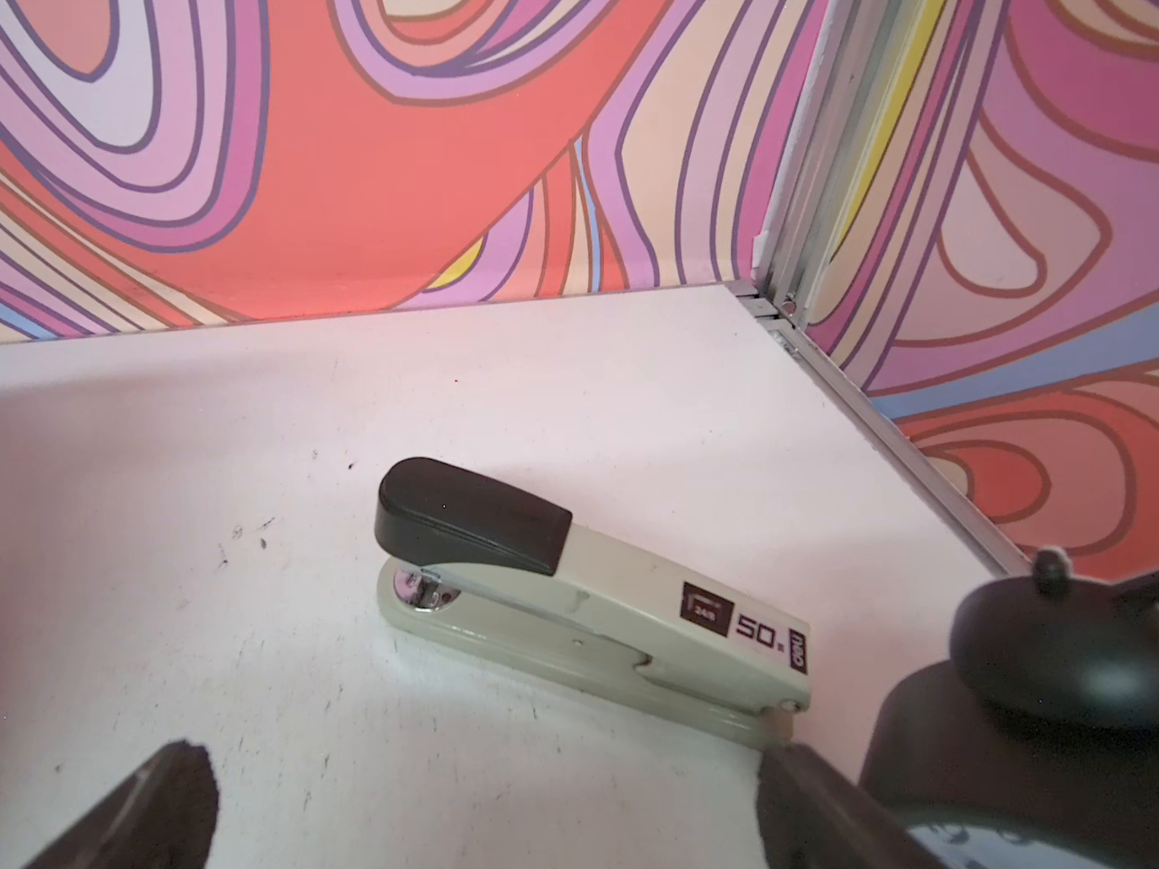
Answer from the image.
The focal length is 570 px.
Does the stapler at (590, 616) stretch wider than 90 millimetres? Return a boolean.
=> False
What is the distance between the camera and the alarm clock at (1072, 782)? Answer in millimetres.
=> The alarm clock at (1072, 782) sits about 107 millimetres away.
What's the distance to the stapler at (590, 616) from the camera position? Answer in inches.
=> 7.3 inches or so.
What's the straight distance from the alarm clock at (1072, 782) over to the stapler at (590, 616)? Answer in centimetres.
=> That's roughly 11.2 centimetres.
